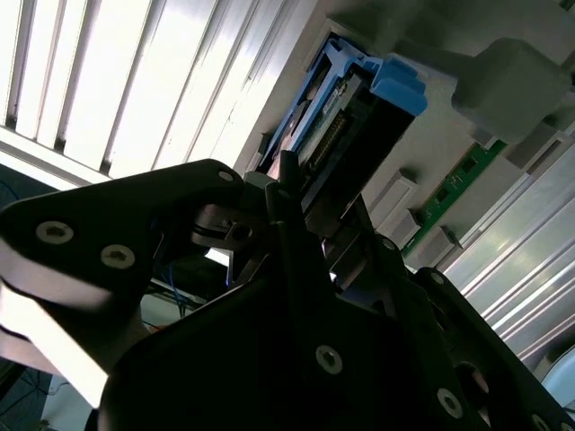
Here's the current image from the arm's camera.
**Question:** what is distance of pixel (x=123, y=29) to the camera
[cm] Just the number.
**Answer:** 25.1

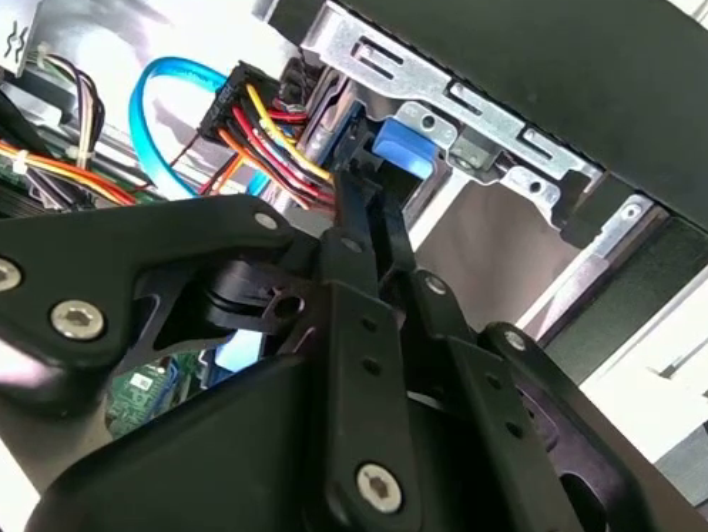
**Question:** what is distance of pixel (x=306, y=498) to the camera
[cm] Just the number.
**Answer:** 6.6

